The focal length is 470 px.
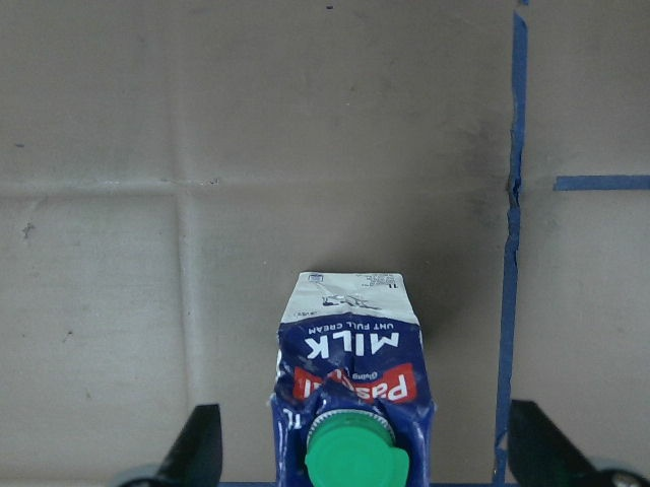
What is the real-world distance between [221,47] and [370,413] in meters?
0.258

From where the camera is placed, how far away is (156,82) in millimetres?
322

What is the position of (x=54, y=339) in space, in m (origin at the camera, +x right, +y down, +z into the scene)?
(-0.206, 0.072, 0.356)

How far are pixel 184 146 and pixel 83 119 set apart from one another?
7.2 cm

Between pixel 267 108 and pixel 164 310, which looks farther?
pixel 164 310

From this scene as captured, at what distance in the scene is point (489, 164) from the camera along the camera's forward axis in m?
0.324

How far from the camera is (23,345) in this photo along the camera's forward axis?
0.358 m

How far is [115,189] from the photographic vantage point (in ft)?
1.100

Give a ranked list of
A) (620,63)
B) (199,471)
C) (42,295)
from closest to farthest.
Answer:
(199,471), (620,63), (42,295)

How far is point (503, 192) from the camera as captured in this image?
327 millimetres

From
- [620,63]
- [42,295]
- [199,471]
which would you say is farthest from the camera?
[42,295]

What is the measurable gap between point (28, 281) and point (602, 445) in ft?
1.473

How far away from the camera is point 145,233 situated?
0.340 metres

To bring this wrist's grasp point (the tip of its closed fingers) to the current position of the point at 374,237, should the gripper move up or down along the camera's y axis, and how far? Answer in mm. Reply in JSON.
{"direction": "up", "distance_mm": 63}

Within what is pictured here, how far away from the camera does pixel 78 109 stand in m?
0.326

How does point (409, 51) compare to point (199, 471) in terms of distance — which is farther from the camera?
point (409, 51)

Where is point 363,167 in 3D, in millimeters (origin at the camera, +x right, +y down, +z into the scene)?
(25, -54, 327)

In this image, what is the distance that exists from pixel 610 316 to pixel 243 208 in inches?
10.84

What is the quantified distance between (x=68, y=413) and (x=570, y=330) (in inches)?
15.18

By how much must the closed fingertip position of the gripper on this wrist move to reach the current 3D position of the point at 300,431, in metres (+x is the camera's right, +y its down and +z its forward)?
(-0.021, 0.008, 0.006)

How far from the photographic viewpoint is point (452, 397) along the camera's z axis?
0.354m

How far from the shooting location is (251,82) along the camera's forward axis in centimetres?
32.0

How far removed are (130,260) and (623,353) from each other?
14.42 inches

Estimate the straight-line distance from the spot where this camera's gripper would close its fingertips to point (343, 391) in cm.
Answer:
1.4

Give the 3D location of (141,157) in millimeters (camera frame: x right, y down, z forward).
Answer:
(-130, -61, 331)

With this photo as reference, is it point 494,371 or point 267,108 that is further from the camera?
point 494,371

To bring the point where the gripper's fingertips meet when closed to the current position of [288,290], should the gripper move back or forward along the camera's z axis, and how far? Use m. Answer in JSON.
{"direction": "forward", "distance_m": 0.184}
